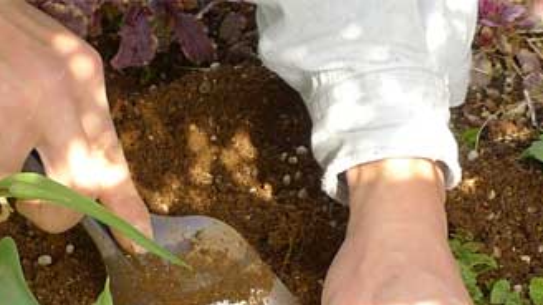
Any idea how far the green leaf at column 75, row 203 is from point column 391, row 93? -> 0.234m.
I want to know how far the green leaf at column 75, row 203 is from the camera. -> 0.826m.
What distance is there between point column 161, row 299 and point column 505, row 295? -> 0.204m.
Point column 505, row 295 — depth? -> 1.000m.
Where along the depth axis is point column 391, row 93, counting from the camera? -> 0.975m.
camera to point column 161, row 299 distance pls -> 0.959m.
